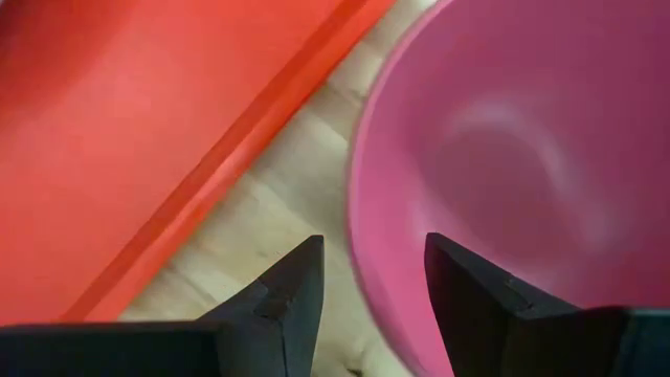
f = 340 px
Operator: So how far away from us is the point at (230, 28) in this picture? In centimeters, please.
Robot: 16.8 centimeters.
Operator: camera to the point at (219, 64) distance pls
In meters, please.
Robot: 0.167 meters.
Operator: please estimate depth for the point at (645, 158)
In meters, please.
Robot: 0.142 meters.
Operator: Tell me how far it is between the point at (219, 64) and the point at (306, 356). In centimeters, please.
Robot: 14.4 centimeters.
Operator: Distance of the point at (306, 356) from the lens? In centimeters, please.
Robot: 7.8 centimeters.
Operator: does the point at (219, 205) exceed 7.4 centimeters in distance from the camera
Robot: Yes.
